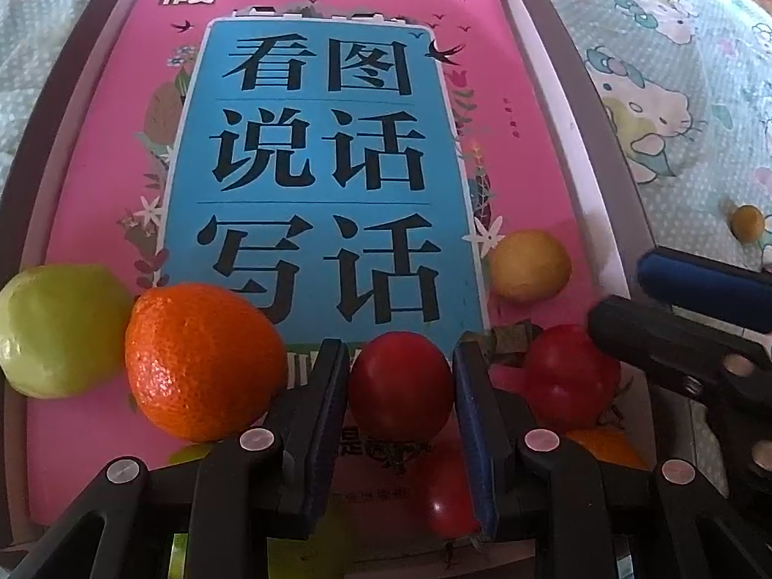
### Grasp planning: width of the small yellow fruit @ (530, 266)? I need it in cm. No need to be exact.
3 cm

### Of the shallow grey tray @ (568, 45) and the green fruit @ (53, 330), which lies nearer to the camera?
the green fruit

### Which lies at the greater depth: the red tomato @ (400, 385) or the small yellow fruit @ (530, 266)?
the small yellow fruit

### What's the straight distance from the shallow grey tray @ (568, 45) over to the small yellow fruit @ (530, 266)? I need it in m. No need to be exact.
0.12 m

